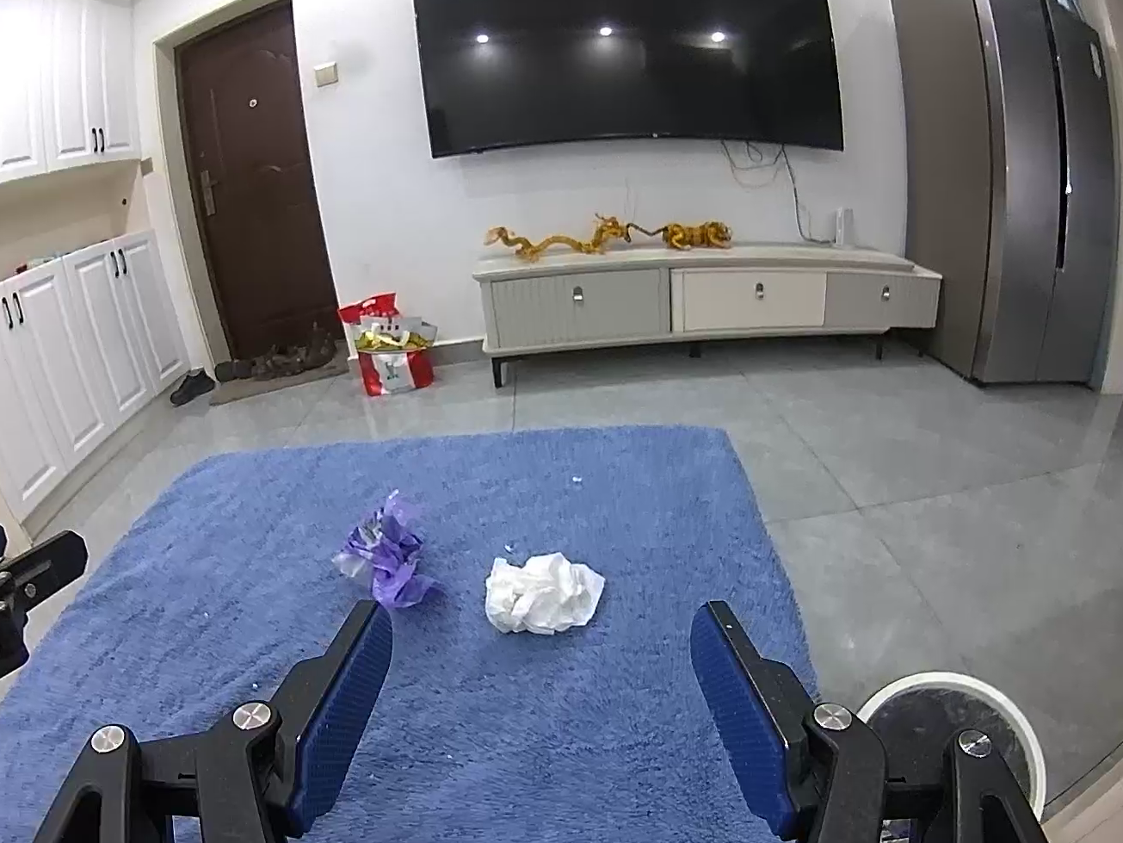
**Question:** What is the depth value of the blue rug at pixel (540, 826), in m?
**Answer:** About 0.198 meters.

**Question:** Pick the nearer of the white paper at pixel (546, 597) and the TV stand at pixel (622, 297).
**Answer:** The white paper.

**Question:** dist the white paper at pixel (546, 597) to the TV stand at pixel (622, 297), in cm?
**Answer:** About 153.1 centimeters.

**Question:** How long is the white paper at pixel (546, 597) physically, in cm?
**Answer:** About 6.8 centimeters.

